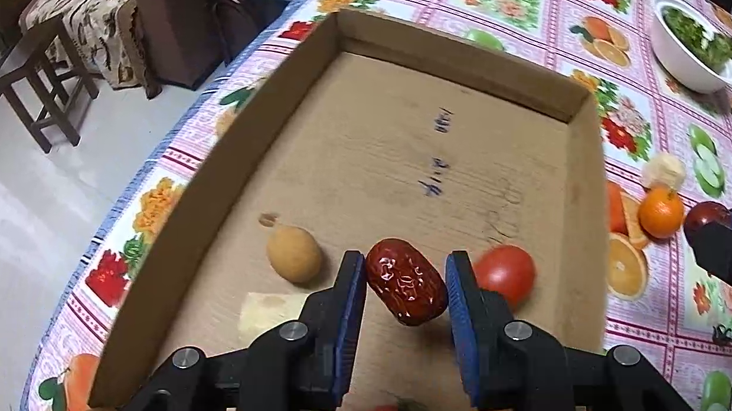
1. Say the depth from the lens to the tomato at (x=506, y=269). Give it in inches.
6
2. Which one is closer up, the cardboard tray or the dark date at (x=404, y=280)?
dark date
